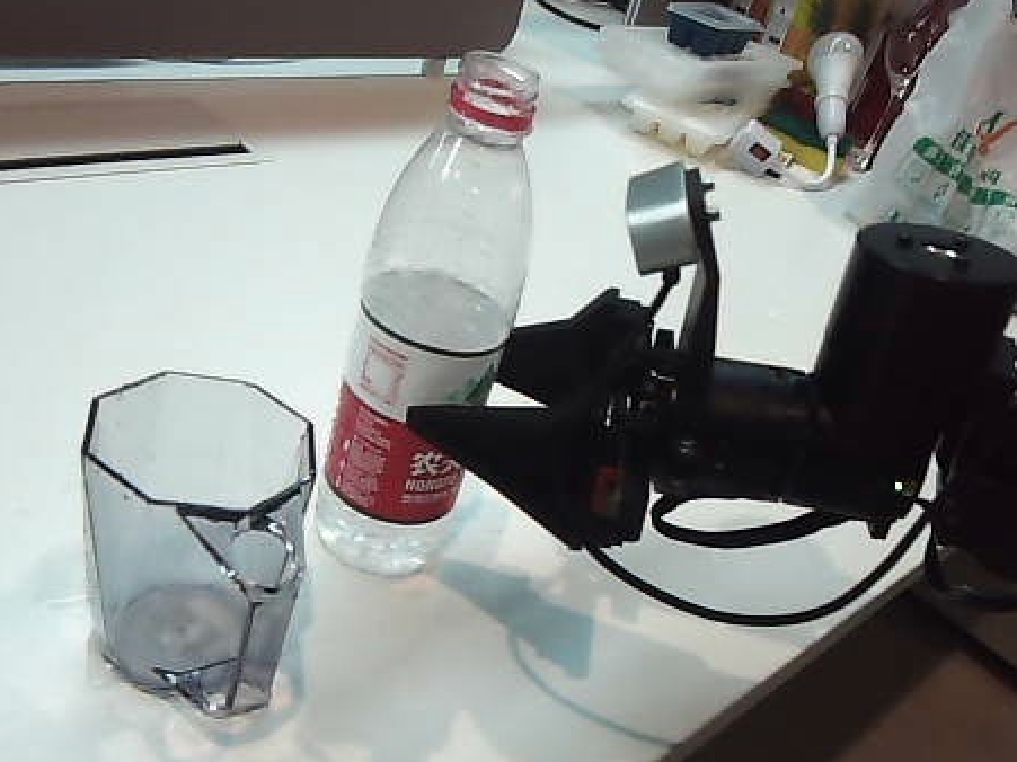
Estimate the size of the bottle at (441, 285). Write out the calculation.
True span ≈ 22.6 cm
Opposite edges: (361, 566), (506, 59)
Span in pixels = √((506 - 361)² + (566 - 59)²) = 527 px
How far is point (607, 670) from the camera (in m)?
0.467
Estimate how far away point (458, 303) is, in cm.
39.4
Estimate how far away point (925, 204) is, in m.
1.011
